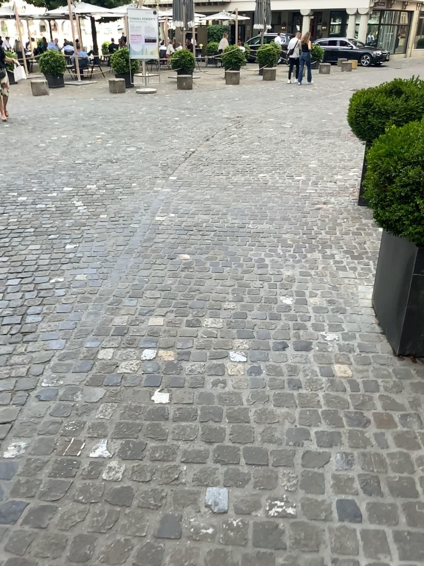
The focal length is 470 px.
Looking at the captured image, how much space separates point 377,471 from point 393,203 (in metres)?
1.13

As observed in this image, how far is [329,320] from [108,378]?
1.28 metres

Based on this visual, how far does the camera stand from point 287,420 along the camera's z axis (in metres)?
1.98

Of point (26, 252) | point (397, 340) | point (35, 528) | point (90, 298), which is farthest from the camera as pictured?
point (26, 252)

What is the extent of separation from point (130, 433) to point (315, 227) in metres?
2.73

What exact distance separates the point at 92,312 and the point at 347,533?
1.89 metres

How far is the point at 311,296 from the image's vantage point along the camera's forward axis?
2.99 m

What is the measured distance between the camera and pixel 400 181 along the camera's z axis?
2.06 m

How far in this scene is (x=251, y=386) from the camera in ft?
7.21

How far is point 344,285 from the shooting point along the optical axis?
3.12m

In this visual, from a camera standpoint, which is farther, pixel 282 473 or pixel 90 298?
pixel 90 298

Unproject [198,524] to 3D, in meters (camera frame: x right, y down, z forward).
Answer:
(-0.04, 0.81, 1.54)

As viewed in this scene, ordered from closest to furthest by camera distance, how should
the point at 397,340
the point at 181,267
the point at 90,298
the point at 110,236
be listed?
1. the point at 397,340
2. the point at 90,298
3. the point at 181,267
4. the point at 110,236

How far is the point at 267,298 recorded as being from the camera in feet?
9.80

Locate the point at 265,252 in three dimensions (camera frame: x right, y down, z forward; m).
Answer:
(0.42, -0.19, 3.68)

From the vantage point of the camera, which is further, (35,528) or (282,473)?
(282,473)

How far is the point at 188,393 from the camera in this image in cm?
216

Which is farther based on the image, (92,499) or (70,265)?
(70,265)

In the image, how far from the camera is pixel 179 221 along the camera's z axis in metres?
4.36

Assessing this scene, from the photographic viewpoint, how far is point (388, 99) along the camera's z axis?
426 cm

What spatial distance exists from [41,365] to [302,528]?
1.49m

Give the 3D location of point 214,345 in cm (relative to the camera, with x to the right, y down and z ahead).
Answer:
(2, 37, 252)

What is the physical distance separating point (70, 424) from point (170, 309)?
3.42ft
